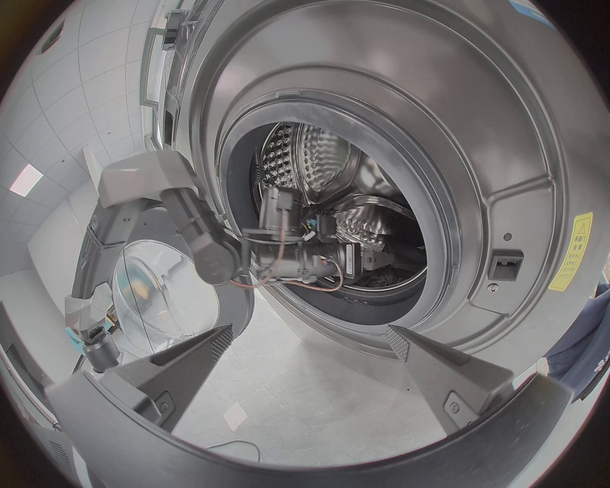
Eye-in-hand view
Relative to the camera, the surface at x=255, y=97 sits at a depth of 10.2 cm.
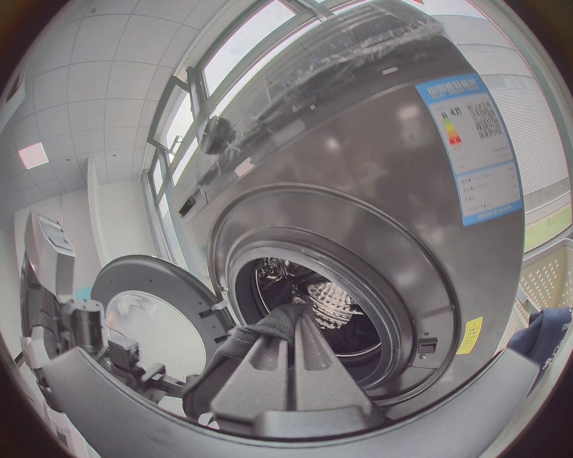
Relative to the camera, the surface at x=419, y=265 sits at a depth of 10.5 cm.
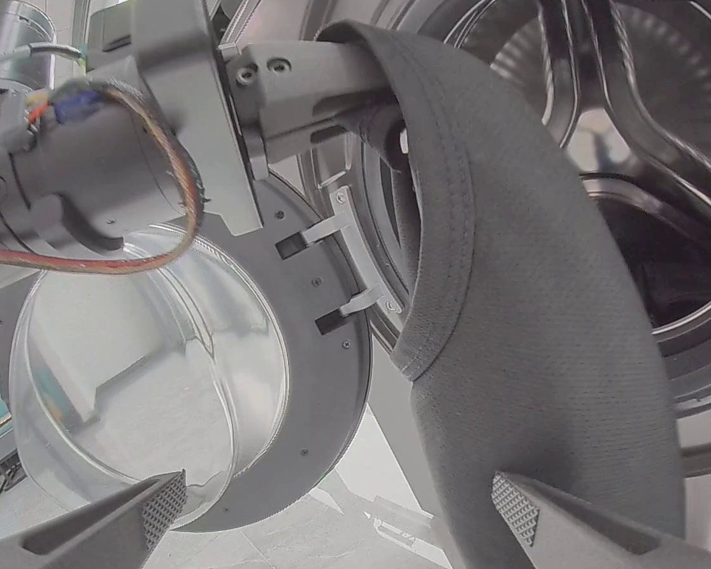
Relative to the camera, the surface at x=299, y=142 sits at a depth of 11.2 cm.
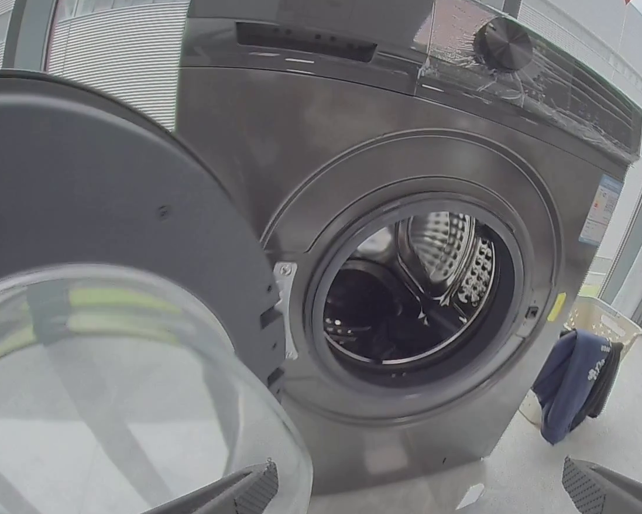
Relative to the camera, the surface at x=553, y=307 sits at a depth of 40.0 cm.
